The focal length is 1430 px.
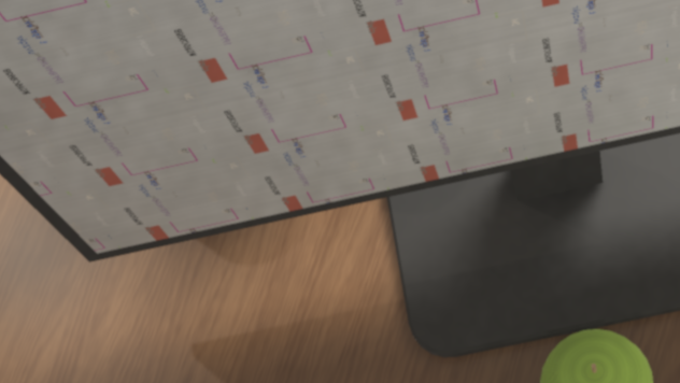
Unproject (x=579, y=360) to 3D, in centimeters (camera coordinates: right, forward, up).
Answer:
(13.6, 80.8, -9.6)

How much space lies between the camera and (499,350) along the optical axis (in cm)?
88.1

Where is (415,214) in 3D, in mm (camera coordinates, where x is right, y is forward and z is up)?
(49, 918, -15)

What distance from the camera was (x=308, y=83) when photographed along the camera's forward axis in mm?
716

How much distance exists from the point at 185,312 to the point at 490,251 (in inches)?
7.97

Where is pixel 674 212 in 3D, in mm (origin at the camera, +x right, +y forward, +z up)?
(208, 883, -13)

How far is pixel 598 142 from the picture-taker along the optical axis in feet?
2.704

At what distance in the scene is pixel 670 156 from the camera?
0.898 meters

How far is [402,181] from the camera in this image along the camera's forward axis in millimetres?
834

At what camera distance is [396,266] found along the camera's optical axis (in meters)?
0.917

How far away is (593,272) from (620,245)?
0.024 meters

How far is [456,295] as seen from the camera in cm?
89.1

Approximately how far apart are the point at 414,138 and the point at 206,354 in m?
0.228

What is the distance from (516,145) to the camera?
813 millimetres

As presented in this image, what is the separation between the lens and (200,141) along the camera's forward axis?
0.755 metres
